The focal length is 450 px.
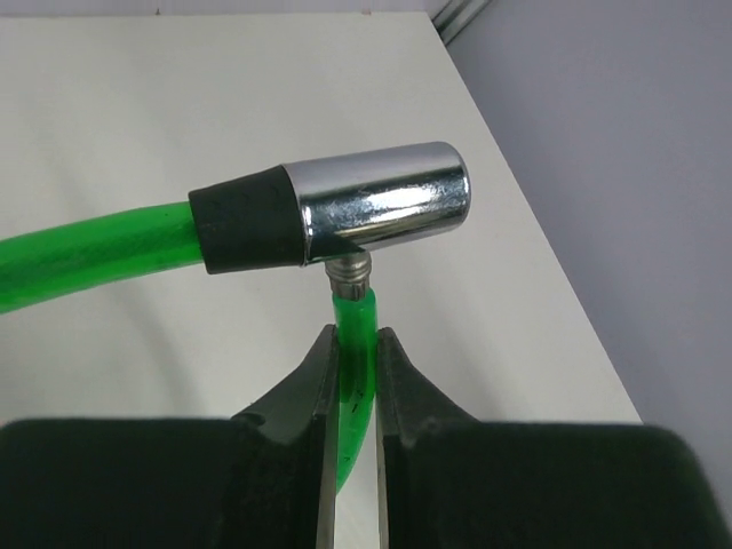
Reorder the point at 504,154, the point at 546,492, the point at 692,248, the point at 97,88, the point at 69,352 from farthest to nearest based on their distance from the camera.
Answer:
the point at 504,154 → the point at 692,248 → the point at 97,88 → the point at 69,352 → the point at 546,492

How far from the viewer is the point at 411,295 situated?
0.38 meters

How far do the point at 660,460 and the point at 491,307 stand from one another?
16.30 inches

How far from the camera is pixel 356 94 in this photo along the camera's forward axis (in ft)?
1.36

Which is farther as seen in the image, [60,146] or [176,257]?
[60,146]

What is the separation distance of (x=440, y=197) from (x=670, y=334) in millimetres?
563

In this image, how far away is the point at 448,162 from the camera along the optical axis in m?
0.09

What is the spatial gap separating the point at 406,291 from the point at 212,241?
308mm

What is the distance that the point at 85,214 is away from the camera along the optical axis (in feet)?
0.85

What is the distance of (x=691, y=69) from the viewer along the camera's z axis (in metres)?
0.42

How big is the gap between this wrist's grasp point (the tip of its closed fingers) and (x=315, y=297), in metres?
0.18

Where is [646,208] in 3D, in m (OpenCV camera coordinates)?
(0.314, -0.082, 0.497)

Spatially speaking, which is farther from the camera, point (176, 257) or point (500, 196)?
point (500, 196)

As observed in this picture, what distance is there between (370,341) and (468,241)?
34.5 cm

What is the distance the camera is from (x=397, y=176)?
90 mm

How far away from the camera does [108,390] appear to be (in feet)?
0.79

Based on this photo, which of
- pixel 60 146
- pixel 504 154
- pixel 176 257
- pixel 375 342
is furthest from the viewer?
pixel 504 154

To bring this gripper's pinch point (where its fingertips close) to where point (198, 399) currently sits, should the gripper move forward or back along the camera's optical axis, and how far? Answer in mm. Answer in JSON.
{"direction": "forward", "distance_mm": 116}

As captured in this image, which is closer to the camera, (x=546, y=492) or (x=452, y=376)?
(x=546, y=492)

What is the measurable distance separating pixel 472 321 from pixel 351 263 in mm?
332

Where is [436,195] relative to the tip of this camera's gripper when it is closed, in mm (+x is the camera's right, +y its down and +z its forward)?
(18, -36, -57)

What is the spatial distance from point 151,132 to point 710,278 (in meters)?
0.56

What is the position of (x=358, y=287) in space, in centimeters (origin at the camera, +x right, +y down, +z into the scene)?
(-0.2, 0.2, 10.6)

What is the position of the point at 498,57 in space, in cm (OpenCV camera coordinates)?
(16.0, -27.7, 54.7)

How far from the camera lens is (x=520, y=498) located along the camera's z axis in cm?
3.1

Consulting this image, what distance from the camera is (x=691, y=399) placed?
0.54 metres

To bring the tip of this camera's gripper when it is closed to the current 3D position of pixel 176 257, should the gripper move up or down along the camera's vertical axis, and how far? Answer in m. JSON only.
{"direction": "up", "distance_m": 0.023}
